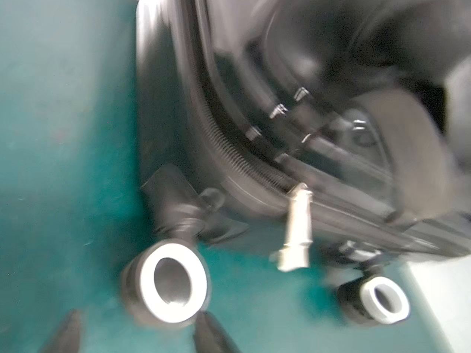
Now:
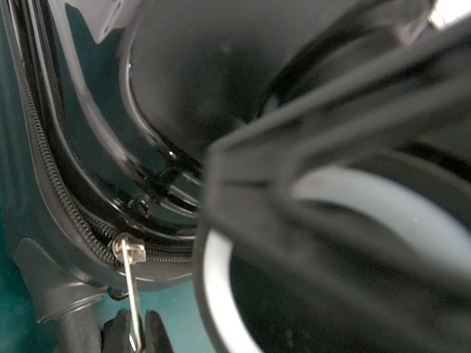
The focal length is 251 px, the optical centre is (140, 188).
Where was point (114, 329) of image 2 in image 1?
on the gripper
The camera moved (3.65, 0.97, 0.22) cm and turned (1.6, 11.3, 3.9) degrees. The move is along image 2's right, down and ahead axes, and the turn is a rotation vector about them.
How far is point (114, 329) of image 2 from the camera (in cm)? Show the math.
In image 1: it moves with the camera, so can't triangulate
Estimated depth ~ 8.3 cm
